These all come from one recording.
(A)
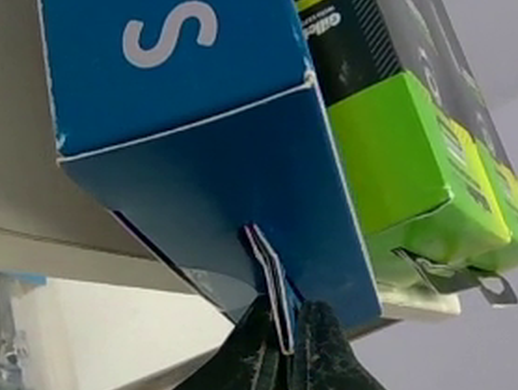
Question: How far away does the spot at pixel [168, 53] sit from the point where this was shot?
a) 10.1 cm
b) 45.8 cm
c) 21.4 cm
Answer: a

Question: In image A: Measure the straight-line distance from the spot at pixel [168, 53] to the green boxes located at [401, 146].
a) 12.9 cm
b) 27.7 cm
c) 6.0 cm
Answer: a

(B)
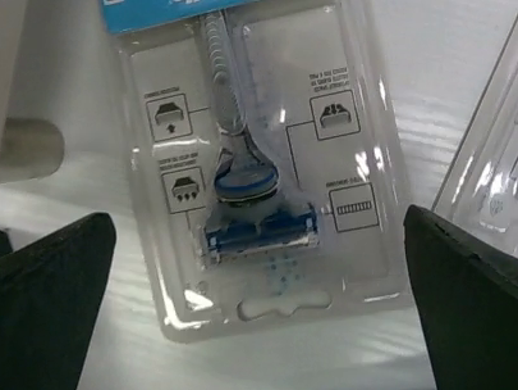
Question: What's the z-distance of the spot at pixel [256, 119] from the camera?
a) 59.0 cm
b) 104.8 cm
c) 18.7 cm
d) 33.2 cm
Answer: c

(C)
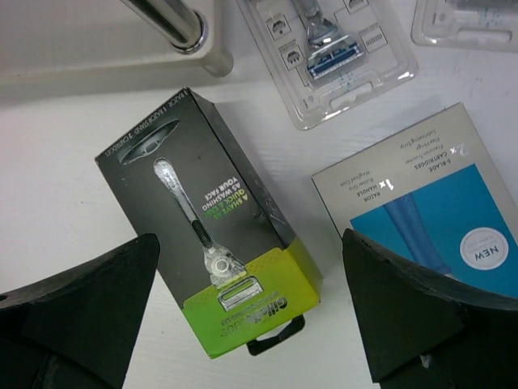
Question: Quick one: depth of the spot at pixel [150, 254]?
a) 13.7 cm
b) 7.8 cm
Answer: a

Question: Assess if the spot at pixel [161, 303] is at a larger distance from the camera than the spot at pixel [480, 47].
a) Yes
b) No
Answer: a

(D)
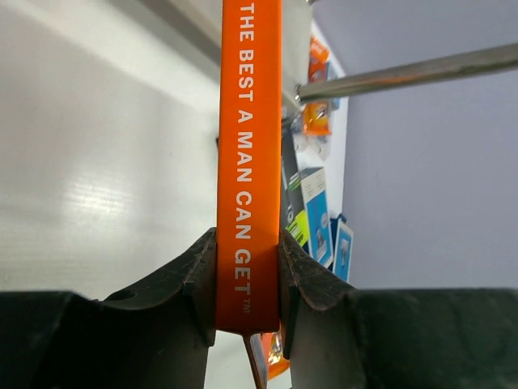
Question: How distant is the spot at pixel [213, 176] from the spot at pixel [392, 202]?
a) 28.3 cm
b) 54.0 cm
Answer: b

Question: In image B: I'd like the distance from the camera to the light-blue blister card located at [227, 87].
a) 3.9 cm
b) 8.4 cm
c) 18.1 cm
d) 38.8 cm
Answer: c

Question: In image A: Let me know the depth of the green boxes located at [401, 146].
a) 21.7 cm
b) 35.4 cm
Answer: a

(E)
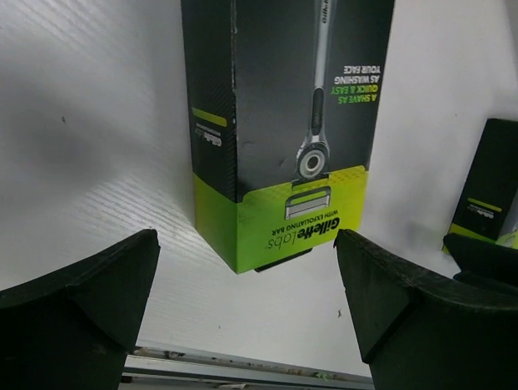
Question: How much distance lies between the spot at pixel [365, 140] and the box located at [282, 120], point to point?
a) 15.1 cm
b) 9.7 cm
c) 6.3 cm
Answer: c

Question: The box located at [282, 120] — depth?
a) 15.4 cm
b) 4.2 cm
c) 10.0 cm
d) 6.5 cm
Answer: a

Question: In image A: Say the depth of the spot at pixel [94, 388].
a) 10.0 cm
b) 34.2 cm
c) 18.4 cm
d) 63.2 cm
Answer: d

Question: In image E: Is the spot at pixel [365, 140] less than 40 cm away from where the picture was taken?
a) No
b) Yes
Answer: b

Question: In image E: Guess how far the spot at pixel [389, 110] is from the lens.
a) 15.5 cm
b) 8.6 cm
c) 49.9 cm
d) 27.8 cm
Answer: d

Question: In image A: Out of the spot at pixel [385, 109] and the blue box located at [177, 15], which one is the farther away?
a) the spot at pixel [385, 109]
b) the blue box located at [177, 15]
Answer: a

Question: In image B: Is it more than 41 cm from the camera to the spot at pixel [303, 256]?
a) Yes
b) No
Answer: b

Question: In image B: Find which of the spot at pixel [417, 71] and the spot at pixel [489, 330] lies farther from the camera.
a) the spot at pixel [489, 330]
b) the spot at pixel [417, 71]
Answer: b

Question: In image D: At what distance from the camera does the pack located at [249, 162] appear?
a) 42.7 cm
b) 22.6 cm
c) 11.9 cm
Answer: c

